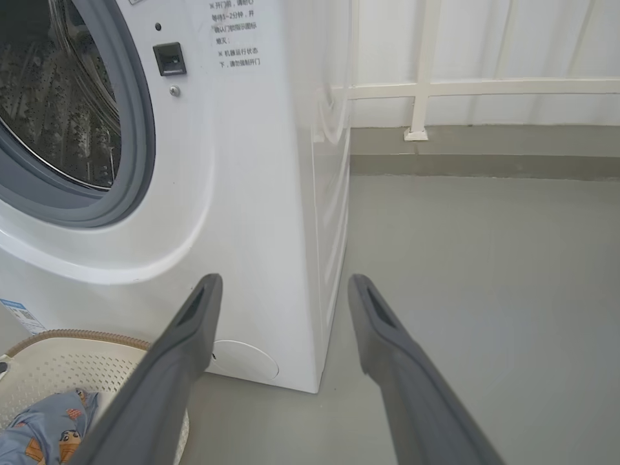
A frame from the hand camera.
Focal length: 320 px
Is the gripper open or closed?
It is open.
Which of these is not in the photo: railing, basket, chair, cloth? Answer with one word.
Chair
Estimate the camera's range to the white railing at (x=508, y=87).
approximately 883 mm
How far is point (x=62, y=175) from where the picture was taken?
approximately 395 mm
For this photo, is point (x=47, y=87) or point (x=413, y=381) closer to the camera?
point (x=413, y=381)
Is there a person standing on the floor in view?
No, there is nobody standing on the floor.
